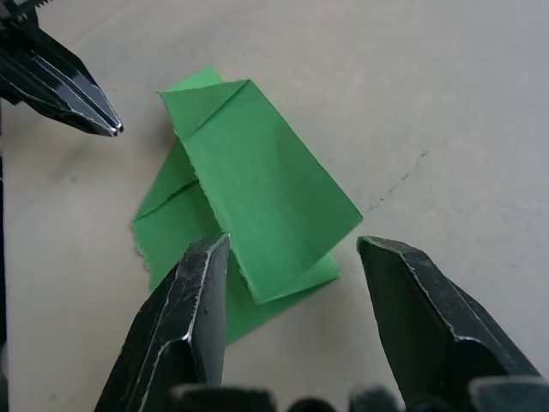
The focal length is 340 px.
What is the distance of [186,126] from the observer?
0.139 meters

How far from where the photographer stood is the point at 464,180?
11.5cm

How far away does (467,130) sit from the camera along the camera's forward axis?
0.122 metres

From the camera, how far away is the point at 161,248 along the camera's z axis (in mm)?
147

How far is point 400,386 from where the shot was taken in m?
0.075

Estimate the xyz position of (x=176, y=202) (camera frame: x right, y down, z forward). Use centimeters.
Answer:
(-4.6, -0.1, 15.6)

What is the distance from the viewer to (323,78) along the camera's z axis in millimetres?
159

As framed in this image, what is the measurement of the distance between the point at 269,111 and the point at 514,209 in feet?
0.300

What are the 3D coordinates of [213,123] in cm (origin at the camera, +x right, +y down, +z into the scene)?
(-2.5, -3.3, 13.7)

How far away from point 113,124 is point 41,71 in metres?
0.039

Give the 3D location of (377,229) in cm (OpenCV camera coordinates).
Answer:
(3.7, 0.9, 11.9)

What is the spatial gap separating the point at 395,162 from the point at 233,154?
6.2cm

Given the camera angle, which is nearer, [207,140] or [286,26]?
[207,140]

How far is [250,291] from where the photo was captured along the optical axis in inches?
4.26

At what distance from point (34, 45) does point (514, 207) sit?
20.7cm

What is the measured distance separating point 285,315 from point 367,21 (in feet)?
0.468

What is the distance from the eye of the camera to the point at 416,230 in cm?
11.4

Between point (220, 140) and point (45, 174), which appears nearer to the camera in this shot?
point (220, 140)

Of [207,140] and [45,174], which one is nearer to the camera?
[207,140]

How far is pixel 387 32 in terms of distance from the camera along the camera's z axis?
15.6 cm

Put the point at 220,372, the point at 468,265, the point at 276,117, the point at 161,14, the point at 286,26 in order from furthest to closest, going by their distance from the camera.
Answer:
the point at 161,14, the point at 286,26, the point at 276,117, the point at 468,265, the point at 220,372

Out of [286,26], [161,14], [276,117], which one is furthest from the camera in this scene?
[161,14]

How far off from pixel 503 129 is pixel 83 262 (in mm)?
183
